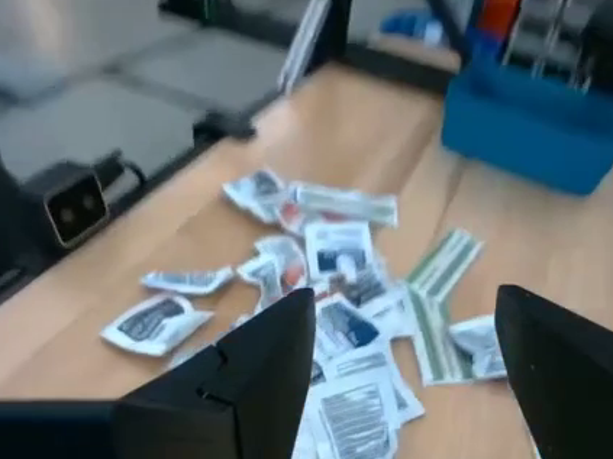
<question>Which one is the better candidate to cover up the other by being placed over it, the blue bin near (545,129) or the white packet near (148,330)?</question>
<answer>The blue bin.</answer>
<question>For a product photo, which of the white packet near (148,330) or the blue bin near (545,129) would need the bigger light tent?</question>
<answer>The blue bin.</answer>
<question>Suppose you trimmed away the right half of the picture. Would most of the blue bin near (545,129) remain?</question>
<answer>No.</answer>
